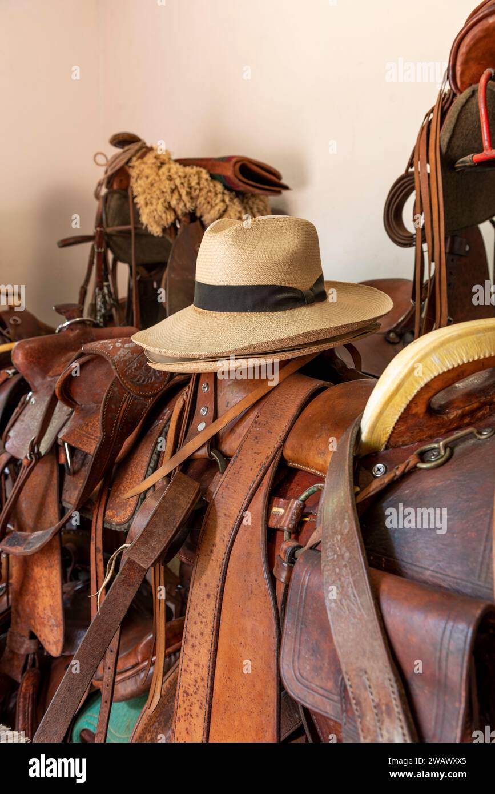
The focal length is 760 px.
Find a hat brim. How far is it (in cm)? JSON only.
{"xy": [263, 326], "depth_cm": 96.3}
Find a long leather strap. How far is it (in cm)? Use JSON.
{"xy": [220, 552], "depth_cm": 92.1}
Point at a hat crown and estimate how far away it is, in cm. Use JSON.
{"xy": [260, 253], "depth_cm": 97.7}
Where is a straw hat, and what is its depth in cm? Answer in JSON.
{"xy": [261, 299], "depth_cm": 98.1}
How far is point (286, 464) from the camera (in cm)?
94.2
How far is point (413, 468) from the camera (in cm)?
79.8
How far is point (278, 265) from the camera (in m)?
0.977
